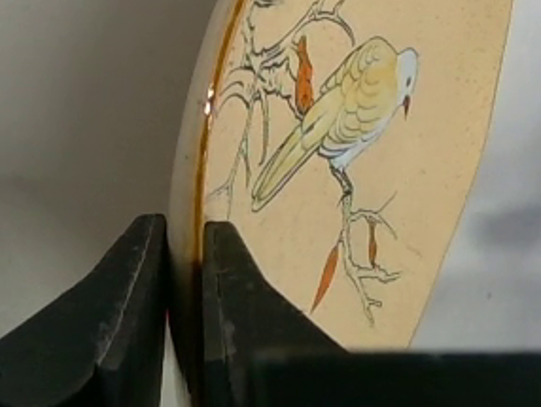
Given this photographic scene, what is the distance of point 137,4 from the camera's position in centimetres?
18.0

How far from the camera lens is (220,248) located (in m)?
0.122

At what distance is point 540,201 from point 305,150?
0.850 feet

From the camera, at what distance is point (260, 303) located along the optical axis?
3.86 inches

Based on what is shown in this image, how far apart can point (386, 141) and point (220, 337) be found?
160 mm

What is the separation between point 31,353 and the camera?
0.080 metres

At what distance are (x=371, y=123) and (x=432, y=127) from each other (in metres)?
0.044

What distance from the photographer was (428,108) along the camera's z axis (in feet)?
0.834

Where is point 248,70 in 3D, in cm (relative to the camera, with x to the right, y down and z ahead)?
(-0.5, -2.7, 14.9)

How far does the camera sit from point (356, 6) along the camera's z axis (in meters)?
0.189

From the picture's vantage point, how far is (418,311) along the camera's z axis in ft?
0.921

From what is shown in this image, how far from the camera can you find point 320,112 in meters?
0.189

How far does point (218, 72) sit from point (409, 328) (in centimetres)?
18.1

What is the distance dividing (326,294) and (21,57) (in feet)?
0.384

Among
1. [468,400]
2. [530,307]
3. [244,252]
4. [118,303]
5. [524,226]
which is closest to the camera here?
[468,400]

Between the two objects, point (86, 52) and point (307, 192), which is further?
point (307, 192)

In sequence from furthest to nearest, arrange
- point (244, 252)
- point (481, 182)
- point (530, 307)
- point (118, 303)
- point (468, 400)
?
point (530, 307) > point (481, 182) > point (244, 252) > point (118, 303) > point (468, 400)

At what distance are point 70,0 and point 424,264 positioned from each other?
168mm

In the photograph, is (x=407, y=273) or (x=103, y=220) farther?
(x=407, y=273)

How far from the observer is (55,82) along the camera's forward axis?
172 mm

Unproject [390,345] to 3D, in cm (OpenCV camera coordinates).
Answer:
(4.2, 5.0, 27.0)

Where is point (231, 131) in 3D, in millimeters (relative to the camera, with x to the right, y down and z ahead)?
(-8, -15, 151)

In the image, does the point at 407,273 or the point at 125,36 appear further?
the point at 407,273
